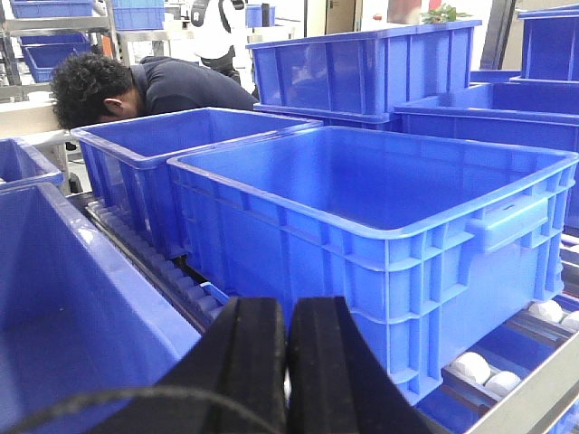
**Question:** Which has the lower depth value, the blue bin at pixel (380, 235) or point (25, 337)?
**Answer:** the blue bin at pixel (380, 235)

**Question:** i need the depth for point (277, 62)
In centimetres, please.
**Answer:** 108.0 centimetres

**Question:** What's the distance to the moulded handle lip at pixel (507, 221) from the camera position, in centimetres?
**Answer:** 38.7 centimetres

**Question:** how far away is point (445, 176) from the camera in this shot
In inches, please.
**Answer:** 23.0 inches

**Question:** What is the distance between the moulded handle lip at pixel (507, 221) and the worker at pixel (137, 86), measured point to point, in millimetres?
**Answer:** 1353 millimetres

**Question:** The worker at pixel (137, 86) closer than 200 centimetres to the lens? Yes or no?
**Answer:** yes

